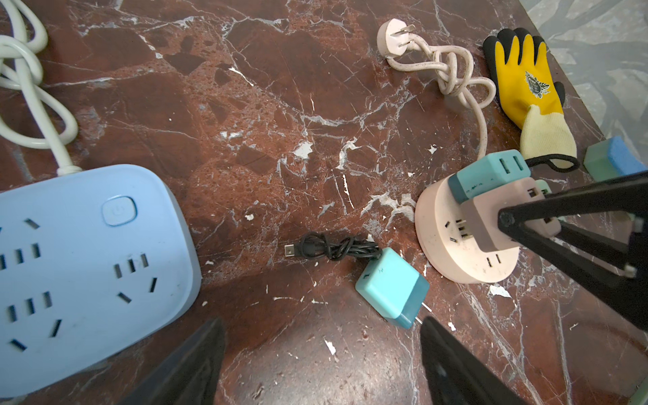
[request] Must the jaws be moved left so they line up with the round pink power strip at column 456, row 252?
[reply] No.
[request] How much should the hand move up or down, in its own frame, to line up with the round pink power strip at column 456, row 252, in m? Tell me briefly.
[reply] It's 0.039 m down in the gripper's frame.
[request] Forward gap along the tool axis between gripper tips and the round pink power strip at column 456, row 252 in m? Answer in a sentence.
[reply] Along where the gripper points, the separation between its tips and the round pink power strip at column 456, row 252 is 0.097 m.
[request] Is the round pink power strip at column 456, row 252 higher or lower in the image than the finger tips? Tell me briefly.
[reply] In the image, the round pink power strip at column 456, row 252 appears higher than the finger tips.
